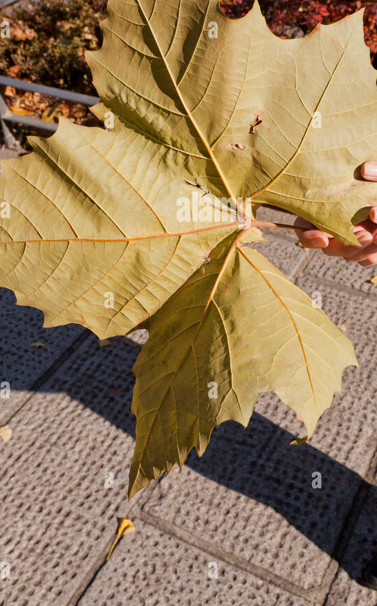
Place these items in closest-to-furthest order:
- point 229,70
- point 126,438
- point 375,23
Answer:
1. point 229,70
2. point 126,438
3. point 375,23

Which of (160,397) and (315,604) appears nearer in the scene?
(160,397)

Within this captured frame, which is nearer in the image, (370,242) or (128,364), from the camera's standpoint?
(370,242)

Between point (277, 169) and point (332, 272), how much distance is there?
111 inches

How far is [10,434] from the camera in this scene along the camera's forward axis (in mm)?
2921

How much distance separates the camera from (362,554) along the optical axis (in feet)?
8.29

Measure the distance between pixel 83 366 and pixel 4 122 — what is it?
209 cm

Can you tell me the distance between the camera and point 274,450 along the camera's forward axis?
9.30ft

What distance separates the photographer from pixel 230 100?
2.89ft

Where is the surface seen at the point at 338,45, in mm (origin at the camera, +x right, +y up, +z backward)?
(201, 345, -849)

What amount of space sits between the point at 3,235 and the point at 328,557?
2.09 m

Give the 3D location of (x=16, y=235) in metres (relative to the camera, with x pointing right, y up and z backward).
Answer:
(-0.23, 0.09, -0.87)

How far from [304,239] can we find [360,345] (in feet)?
7.12

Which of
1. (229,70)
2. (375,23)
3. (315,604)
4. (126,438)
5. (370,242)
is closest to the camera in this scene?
(229,70)

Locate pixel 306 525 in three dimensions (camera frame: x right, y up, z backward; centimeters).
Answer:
(46, -85, -260)

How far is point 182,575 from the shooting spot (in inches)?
97.8

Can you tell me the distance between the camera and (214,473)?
2.78 metres

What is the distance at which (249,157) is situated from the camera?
92 cm

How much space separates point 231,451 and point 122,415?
510 mm

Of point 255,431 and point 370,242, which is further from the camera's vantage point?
point 255,431

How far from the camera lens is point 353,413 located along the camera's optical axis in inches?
116

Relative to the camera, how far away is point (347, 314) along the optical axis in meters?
3.40

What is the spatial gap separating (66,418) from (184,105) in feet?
7.53
